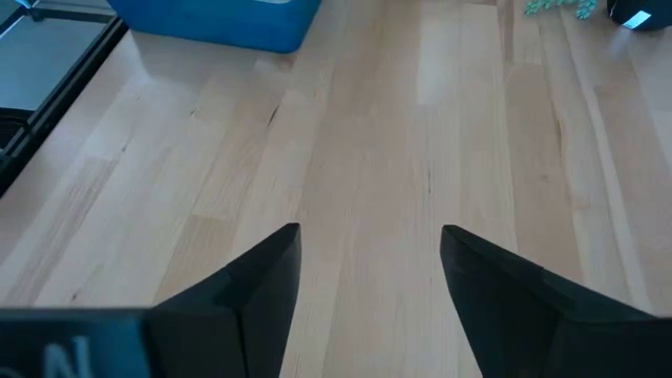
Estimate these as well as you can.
deeper of the spot at (x=413, y=67) and the spot at (x=350, y=213) ... The spot at (x=413, y=67)
the spot at (x=277, y=59) distance from lens ... 15.8 in
depth reading for the spot at (x=64, y=92) ... 14.9 in
